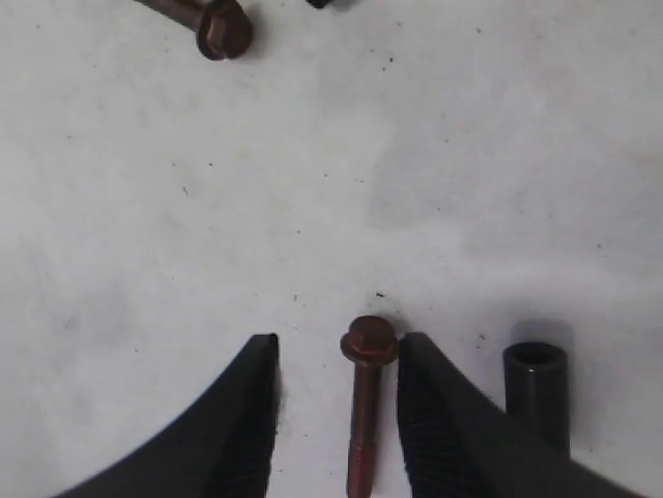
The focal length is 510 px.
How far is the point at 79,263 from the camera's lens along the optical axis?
0.234 metres

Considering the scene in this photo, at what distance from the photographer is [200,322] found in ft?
0.700

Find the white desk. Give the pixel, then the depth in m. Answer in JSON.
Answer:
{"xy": [466, 156], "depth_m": 0.158}

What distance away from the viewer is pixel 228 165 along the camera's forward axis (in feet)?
0.632

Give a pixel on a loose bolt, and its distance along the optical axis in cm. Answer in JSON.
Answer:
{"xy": [364, 414], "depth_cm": 18.0}

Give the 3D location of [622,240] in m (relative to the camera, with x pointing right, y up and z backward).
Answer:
(0.081, -0.004, -0.146)

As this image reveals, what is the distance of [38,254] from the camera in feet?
0.801

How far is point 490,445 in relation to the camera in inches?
2.83

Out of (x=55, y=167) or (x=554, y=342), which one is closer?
(x=554, y=342)

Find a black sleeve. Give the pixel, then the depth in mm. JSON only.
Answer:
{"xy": [538, 389], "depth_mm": 147}

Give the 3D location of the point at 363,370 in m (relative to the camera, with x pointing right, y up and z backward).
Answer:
(0.009, -0.050, -0.176)

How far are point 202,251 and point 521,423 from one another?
5.15 inches

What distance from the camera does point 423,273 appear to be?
6.73 inches

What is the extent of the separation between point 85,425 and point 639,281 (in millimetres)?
252

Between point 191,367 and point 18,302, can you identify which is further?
point 18,302

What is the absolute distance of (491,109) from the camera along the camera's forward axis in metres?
0.152

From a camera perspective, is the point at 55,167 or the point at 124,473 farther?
the point at 55,167

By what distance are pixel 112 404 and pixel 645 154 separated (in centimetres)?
24.2

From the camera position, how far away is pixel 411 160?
16.5 cm
